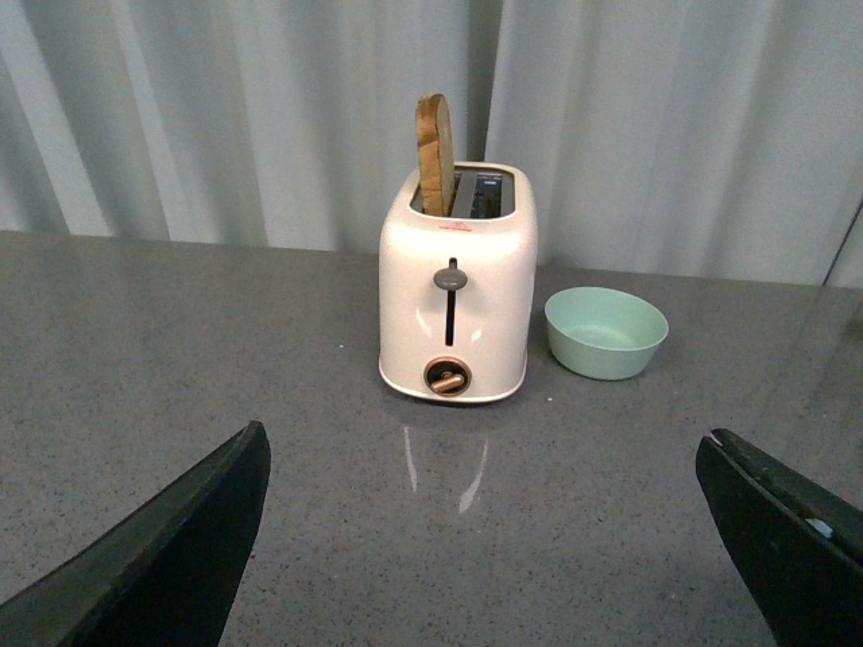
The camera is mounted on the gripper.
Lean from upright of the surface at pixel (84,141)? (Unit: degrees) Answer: 4
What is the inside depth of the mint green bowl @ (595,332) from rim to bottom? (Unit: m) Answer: 0.04
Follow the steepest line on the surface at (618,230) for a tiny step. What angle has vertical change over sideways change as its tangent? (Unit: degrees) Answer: 83
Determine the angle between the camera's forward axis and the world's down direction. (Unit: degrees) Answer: 60
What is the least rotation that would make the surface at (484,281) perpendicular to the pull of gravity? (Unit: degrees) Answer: 86
